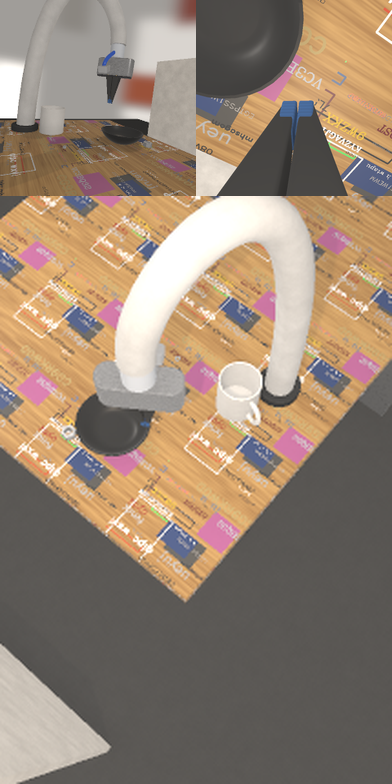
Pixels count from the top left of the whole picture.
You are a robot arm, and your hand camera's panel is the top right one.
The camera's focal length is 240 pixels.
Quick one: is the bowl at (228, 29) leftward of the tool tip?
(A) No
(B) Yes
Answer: B
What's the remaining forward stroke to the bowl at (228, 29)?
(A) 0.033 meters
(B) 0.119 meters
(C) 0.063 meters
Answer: B
